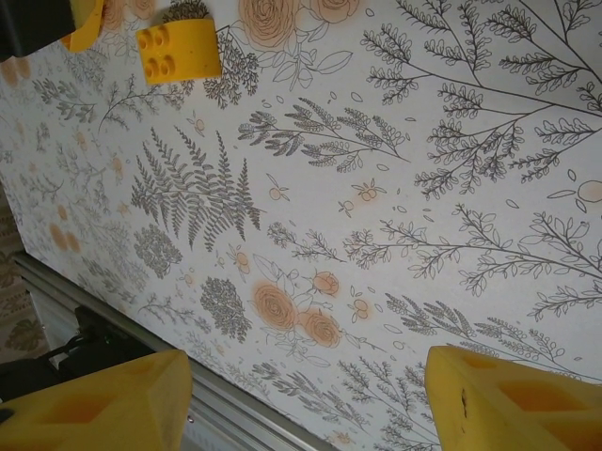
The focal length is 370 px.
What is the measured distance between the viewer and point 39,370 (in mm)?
398

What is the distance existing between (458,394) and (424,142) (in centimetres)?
12.2

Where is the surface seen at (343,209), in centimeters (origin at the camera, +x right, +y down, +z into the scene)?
(2.3, -0.9, 20.9)

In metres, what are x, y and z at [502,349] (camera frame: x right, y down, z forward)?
(0.101, 0.063, 0.184)

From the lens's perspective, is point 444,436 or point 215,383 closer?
point 444,436

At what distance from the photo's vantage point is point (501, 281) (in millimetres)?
173

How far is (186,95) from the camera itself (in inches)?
9.77

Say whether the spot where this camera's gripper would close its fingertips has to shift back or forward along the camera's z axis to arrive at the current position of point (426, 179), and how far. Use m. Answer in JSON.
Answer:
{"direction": "forward", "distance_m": 0.083}

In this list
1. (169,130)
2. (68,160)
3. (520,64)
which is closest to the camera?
(520,64)

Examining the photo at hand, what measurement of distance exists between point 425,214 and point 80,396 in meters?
0.157

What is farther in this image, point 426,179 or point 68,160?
point 68,160

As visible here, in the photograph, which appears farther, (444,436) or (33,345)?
(33,345)

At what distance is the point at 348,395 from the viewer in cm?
26.2

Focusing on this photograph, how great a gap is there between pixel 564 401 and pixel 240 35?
0.707 feet

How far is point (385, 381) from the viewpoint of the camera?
23.7cm

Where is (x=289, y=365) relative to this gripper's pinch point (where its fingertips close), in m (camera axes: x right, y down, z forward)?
(-0.013, 0.075, 0.196)

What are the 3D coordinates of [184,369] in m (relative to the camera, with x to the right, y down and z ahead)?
(-0.029, 0.036, 0.090)

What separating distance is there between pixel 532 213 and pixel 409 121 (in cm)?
6.7

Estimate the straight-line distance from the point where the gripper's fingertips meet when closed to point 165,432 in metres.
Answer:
0.036

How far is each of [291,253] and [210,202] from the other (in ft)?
0.252

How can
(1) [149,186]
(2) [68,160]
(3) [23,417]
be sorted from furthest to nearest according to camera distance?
(2) [68,160], (1) [149,186], (3) [23,417]

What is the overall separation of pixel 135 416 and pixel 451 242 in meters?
0.156

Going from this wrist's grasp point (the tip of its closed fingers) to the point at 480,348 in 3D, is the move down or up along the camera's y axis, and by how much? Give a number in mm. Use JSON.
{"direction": "down", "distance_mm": 29}

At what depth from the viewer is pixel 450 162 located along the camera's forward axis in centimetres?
16.7

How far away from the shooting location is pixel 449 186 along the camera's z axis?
0.171 meters

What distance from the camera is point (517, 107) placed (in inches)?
5.70

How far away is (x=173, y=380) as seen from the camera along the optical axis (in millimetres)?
83
